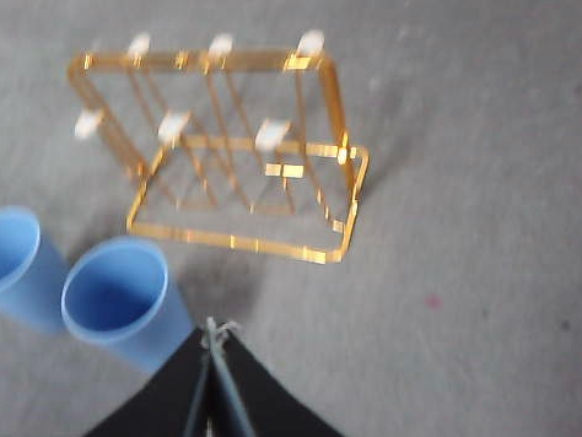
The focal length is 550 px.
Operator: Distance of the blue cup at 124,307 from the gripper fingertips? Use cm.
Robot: 34.8 cm
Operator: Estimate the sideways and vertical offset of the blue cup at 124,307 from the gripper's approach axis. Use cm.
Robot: left by 7.8 cm, down by 15.7 cm
